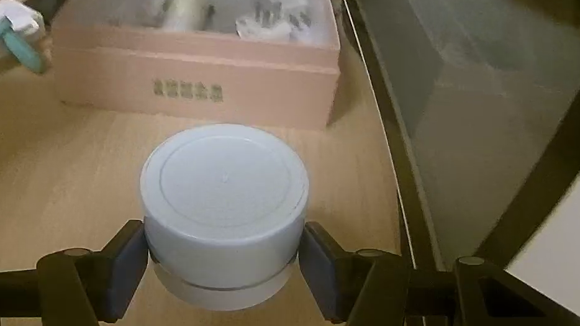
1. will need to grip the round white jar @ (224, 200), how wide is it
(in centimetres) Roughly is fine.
Best guess: 4 cm.
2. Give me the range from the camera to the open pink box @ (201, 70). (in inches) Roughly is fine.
12 in from the camera.
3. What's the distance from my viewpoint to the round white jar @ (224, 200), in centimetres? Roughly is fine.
The depth is 12 cm.
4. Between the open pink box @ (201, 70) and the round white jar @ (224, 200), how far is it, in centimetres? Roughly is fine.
It's about 20 cm.
